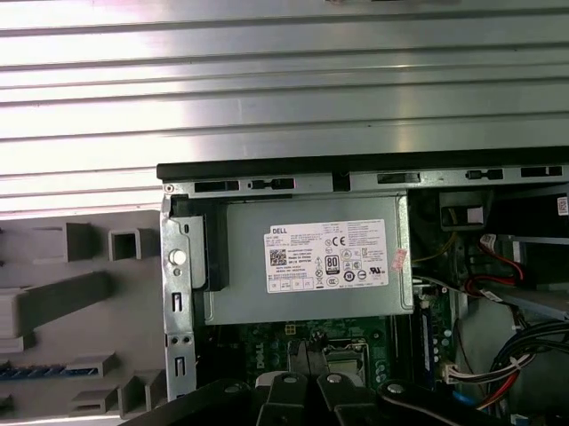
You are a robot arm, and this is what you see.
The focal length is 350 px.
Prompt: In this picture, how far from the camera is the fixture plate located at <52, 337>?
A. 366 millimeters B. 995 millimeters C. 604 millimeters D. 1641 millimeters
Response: A. 366 millimeters

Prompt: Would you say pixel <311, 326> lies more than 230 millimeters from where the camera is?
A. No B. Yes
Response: B. Yes

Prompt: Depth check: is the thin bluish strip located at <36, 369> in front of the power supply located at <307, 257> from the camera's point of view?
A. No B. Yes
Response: A. No

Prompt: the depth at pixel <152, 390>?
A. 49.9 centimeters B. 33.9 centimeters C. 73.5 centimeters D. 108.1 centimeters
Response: B. 33.9 centimeters

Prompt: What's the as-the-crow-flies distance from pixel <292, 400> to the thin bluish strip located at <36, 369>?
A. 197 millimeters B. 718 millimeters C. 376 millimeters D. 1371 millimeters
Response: C. 376 millimeters

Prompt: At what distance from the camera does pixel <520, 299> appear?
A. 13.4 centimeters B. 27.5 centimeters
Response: B. 27.5 centimeters

